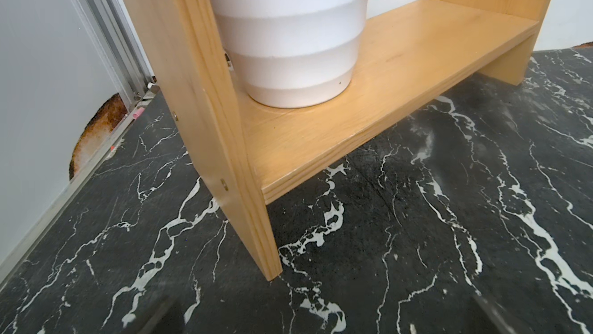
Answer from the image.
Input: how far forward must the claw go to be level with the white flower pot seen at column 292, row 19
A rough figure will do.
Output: 0.12 metres.
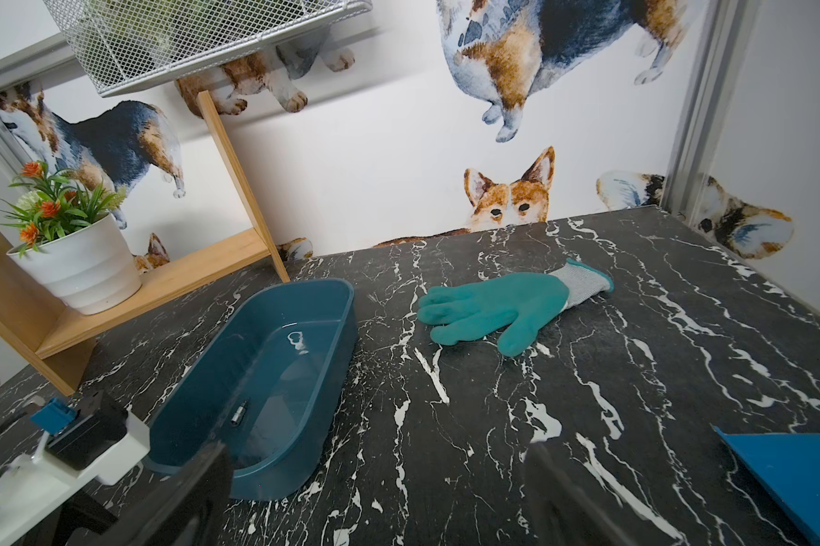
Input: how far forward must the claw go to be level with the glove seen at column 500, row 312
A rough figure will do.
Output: 0.25 metres.
